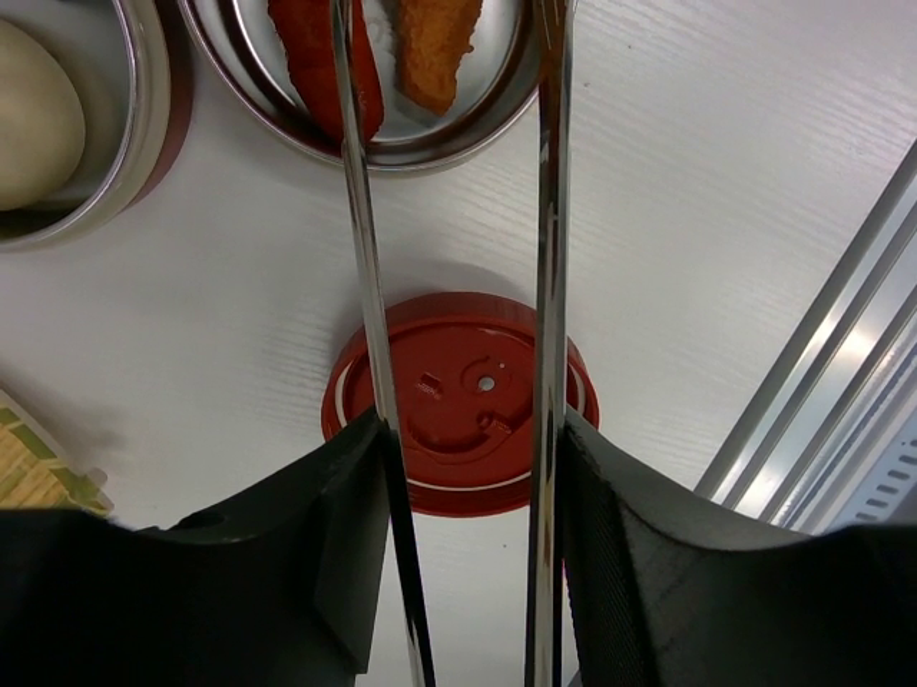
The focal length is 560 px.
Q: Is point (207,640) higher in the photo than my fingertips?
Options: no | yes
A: no
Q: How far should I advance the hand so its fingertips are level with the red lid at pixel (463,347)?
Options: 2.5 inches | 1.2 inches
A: 2.5 inches
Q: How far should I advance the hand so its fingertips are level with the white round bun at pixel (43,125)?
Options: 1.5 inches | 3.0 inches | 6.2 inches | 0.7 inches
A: 3.0 inches
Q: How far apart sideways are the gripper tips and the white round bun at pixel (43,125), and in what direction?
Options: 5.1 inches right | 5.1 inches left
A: 5.1 inches left
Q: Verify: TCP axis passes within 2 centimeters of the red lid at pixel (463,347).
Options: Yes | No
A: No
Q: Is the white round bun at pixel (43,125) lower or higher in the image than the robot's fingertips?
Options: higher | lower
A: higher
